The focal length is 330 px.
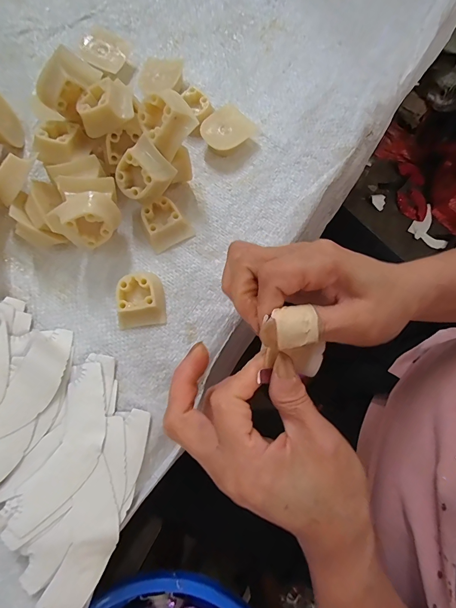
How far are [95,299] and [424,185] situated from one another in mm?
1170

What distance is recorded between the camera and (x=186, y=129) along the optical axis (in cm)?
24.4

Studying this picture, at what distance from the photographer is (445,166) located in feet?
3.44

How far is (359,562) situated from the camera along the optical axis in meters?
0.17

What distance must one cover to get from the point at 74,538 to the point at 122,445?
6.6 cm

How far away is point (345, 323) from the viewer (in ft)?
0.57

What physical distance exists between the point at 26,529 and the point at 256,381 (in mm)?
194

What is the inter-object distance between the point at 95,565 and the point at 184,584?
0.12m

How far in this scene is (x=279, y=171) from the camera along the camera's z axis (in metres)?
0.30

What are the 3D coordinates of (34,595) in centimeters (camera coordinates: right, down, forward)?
(-13.0, 19.6, 22.0)

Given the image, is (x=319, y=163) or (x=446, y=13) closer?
(x=319, y=163)

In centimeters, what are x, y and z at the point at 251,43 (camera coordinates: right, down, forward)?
(2.4, -26.2, 33.0)

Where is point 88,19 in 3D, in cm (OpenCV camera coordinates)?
(-14.2, -29.0, 33.4)

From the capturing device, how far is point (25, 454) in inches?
9.27

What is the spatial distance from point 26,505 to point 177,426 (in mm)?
140

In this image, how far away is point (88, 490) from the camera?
0.765ft

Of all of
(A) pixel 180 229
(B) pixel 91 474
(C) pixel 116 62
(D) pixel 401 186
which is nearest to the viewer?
(B) pixel 91 474

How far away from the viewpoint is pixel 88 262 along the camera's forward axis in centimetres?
28.1

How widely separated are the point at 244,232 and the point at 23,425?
22.8cm

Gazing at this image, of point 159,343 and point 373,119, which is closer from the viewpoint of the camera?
point 159,343

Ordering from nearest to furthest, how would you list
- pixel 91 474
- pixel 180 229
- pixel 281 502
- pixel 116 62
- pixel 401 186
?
pixel 281 502 → pixel 91 474 → pixel 180 229 → pixel 116 62 → pixel 401 186

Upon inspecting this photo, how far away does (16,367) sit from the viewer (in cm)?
24.1

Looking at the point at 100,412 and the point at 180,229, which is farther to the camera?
the point at 180,229
